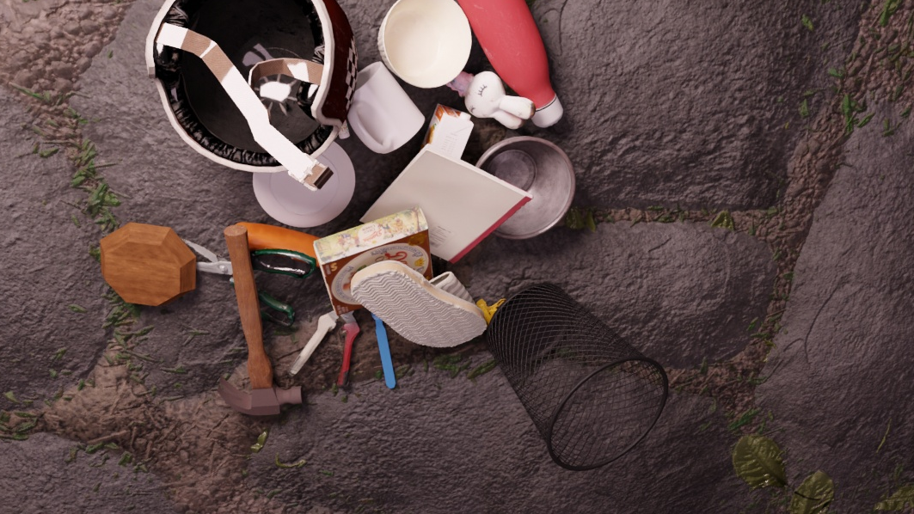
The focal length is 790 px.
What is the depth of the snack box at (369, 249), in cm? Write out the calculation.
Endpoints: (323, 279), (429, 242)
Physical size ≈ 15.0 cm
Size in pixels = √((429 − 323)² + (279 − 242)²) = 112 px
Depth = focal length × physical size / size in pixels = 790 × 15.0 / 112 = 105.8 cm
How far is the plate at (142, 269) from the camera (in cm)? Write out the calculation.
Endpoints: (100, 264), (196, 264)
Physical size ≈ 12.6 cm
Size in pixels = 196 − 100 = 96 px
Depth = focal length × physical size / size in pixels = 790 × 12.6 / 96 = 103.7 cm
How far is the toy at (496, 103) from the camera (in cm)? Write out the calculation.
Endpoints: (458, 74), (523, 124)
Physical size ≈ 10.6 cm
Size in pixels = √((523 − 458)² + (124 − 74)²) = 82 px
Depth = focal length × physical size / size in pixels = 790 × 10.6 / 82 = 102.1 cm
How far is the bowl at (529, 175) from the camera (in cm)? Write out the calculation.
Endpoints: (525, 136), (525, 239)
Physical size ≈ 14.0 cm
Size in pixels = 239 − 136 = 103 px
Depth = focal length × physical size / size in pixels = 790 × 14.0 / 103 = 107.4 cm
